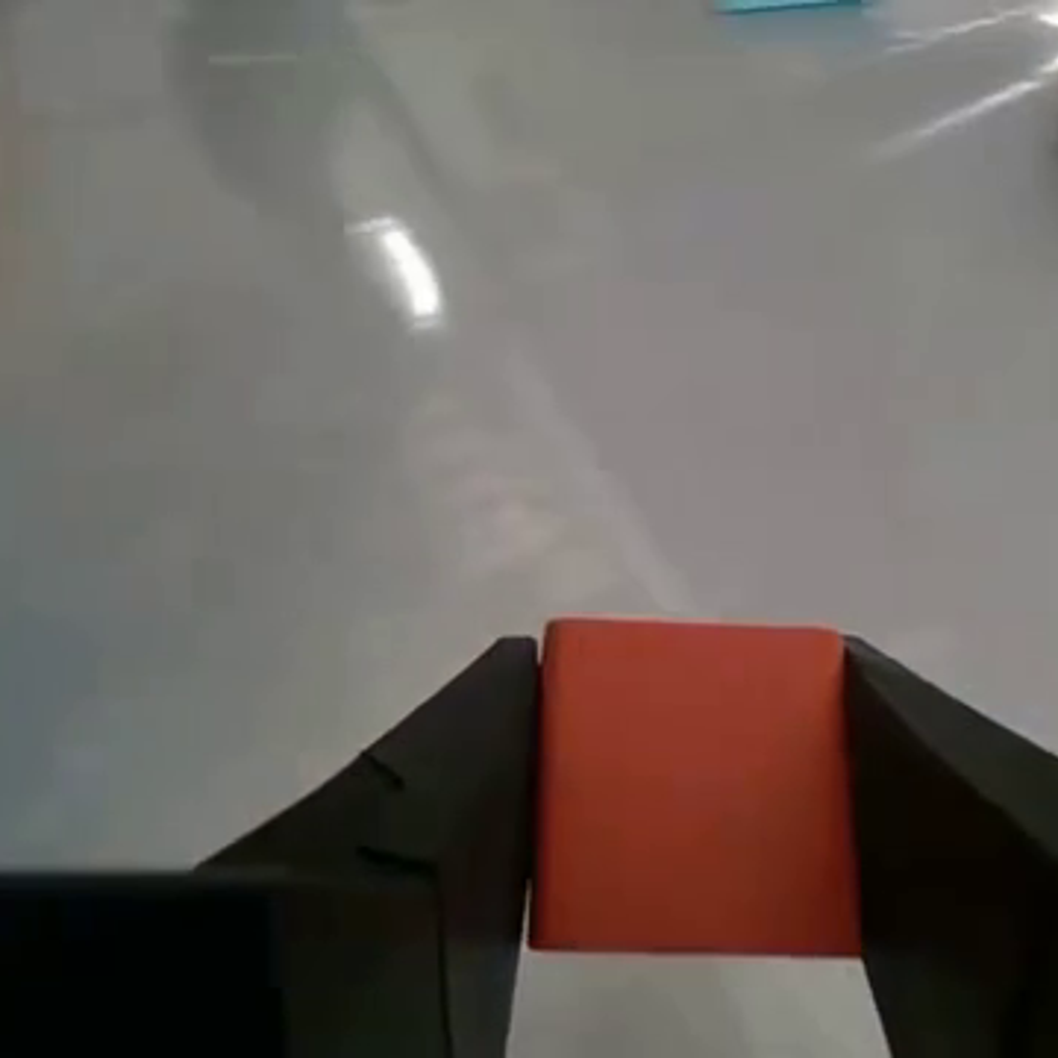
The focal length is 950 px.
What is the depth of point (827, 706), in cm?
9.3
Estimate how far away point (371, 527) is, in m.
0.251
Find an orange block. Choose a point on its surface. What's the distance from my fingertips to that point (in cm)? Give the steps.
Where the fingertips would meet: at (668, 686), depth ≈ 10.9 cm
Orange block: at (692, 724), depth ≈ 9.0 cm
Forward = object depth − fingertip depth = 9.0 − 10.9 = -1.9 cm
Right of the fingertips ≈ 0.0 cm
Down from the fingertips ≈ 0.0 cm
Distance = √(forward² + right² + down²) = √((-1.9)² + 0.0² + 0.0²) = 1.9 cm
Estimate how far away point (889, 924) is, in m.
0.083
